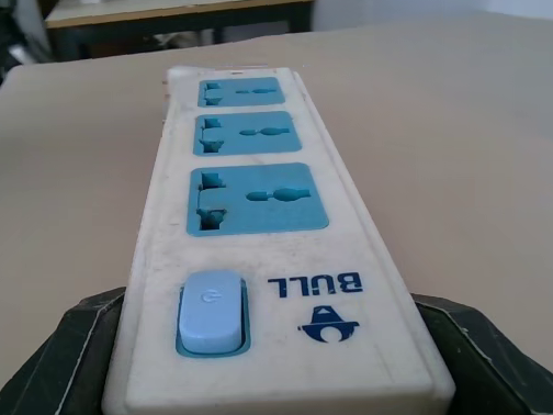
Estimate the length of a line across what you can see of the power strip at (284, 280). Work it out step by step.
Physical size ~ 5.5 cm
Endpoints: (134, 258), (412, 300)
Size in pixels = sqrt((412 - 134)**2 + (300 - 258)**2) = 281 px
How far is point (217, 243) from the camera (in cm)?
9.4
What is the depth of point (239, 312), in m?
0.073
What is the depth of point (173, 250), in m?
0.093
